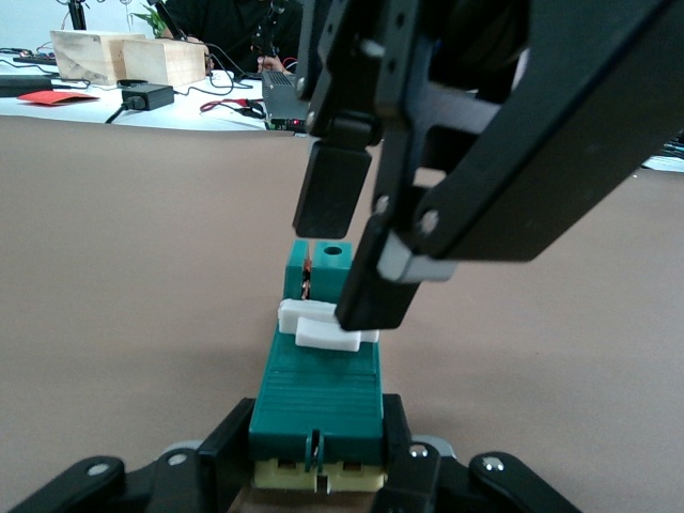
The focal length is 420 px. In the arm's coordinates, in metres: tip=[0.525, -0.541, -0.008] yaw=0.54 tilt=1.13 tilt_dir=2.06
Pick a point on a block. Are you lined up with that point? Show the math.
Block: pixel (322, 386)
Where the gripper would land if lowered straight down: (319, 417)
Offset right in the picture ≈ -0.001 m
Offset up in the picture ≈ -0.013 m (as if seen from straight overhead; perspective puts the point's pixel above the landing spot)
Picture right, in the arm's axes = (cos(yaw), sin(yaw)) = (cos(0.54), sin(0.54)) = (0.858, 0.514)
Picture up, in the arm's axes = (-sin(yaw), cos(yaw)) = (-0.514, 0.858)
Move = offset right × picture right + offset up × picture up = -0.001 × (0.858, 0.514) + (-0.013) × (-0.514, 0.858) = (0.006, -0.012) m
Goal = tip + move = (0.525, -0.541) + (0.006, -0.012) = (0.531, -0.553) m
Length of the move = √(0.006² + (-0.012)²) = 0.013 m
Lined up (within 0.02 m)? 0.013 < 0.02, so yes
